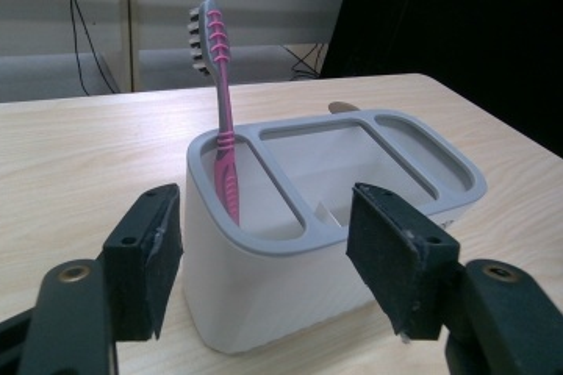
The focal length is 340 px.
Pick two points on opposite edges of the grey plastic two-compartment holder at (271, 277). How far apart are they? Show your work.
Actual span ≈ 12.5 cm
Edge pixels: (319, 117), (345, 312)
Span in the image = sqrt((345 - 319)^2 + (312 - 117)^2) = 197 px
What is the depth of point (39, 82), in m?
1.451
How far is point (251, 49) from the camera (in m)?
1.947
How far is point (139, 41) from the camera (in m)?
1.376
